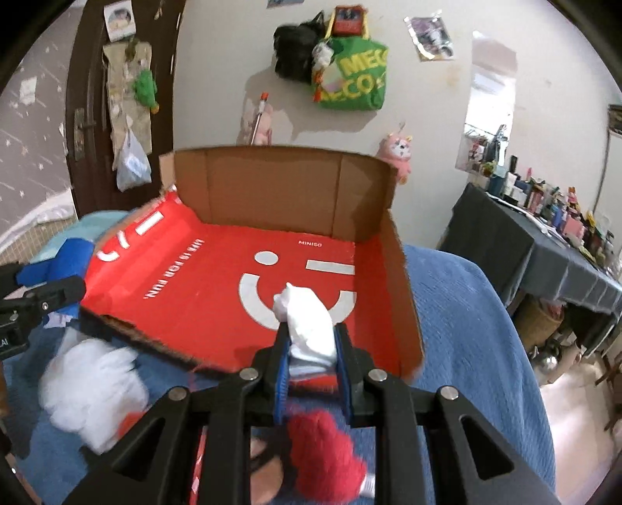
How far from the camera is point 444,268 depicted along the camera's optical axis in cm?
34.6

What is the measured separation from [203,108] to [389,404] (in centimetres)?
159.5

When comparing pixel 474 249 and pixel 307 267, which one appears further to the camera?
pixel 474 249

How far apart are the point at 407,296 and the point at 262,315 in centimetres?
14.2

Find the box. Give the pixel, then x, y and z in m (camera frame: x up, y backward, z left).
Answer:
[272, 187], at (0.124, -0.340, 0.059)

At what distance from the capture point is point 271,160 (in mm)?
316

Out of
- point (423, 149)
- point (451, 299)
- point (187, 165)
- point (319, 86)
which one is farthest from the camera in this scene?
point (423, 149)

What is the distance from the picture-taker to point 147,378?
0.529 feet

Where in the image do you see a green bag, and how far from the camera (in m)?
(354, 78), 0.764 m

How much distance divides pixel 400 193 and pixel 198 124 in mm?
1283

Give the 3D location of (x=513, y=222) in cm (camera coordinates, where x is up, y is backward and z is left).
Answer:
(16.8, -61.4, -72.2)

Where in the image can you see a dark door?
(89,117)

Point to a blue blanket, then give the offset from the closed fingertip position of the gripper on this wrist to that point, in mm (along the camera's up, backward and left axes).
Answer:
(467, 330), offset (-38, -109, -187)

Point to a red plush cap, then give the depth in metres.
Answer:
(325,447), 0.120 metres

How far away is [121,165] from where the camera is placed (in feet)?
2.745

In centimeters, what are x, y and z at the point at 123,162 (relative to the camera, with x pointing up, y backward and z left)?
(53.6, -82.8, 94.3)

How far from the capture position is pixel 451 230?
3.842 ft

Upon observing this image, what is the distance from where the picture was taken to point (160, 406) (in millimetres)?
53

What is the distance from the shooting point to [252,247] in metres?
0.339

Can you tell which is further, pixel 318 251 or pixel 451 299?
pixel 318 251

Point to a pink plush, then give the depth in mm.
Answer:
[399, 154], 977 mm

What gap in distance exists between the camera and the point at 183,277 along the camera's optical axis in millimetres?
270

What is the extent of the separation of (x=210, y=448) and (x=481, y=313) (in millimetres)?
337
